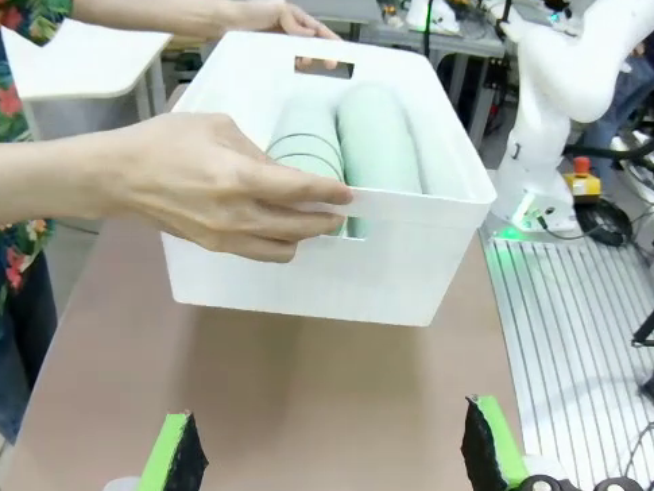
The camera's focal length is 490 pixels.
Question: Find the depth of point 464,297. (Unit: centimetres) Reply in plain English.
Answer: Around 68.3 cm.

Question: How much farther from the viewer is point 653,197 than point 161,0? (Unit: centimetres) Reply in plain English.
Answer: It's 40.2 cm farther away.

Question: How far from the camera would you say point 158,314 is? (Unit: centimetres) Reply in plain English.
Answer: Approximately 61.5 cm.

